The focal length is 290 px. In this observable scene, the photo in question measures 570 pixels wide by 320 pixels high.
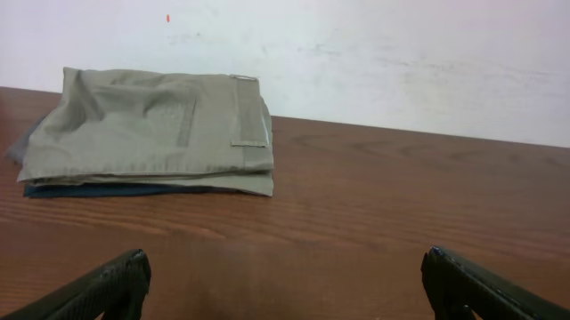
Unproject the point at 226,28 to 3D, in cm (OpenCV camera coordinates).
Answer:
(-10.6, -23.4, 51.1)

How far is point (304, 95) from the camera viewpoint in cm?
57.9

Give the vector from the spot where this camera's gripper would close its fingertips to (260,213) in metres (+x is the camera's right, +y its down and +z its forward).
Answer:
(-0.031, 0.032, 0.261)

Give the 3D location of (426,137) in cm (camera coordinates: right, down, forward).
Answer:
(29.6, -5.0, 61.1)

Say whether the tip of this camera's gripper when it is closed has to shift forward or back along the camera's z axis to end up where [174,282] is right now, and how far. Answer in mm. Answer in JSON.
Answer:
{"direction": "forward", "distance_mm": 169}

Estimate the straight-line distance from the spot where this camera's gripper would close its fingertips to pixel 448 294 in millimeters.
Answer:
49

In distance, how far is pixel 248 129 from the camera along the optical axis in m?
0.408

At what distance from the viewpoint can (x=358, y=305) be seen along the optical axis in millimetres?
267

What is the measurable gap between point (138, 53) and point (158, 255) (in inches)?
16.12

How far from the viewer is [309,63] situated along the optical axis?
545 mm

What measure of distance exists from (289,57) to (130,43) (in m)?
0.289

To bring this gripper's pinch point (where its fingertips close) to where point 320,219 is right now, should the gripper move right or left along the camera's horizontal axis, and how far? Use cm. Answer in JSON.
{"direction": "right", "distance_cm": 4.3}

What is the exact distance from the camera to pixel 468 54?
1.775ft

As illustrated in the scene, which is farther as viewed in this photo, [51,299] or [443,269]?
[443,269]

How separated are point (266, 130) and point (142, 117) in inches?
6.54

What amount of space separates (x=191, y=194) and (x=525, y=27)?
0.638m

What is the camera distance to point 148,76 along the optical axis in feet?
1.453

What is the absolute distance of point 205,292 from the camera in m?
0.259

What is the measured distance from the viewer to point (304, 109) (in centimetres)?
59.6

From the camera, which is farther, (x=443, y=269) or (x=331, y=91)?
(x=331, y=91)

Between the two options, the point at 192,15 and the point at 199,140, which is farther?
the point at 192,15

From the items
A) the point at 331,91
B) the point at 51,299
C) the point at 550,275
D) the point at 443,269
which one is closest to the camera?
the point at 51,299

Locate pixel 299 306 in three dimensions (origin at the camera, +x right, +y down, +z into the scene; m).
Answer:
(0.012, 0.132, 0.260)

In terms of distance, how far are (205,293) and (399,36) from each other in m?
0.516

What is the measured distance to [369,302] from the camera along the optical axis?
0.271m

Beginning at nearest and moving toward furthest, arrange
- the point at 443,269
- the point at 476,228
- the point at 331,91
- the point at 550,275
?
1. the point at 443,269
2. the point at 550,275
3. the point at 476,228
4. the point at 331,91

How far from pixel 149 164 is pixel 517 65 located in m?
0.671
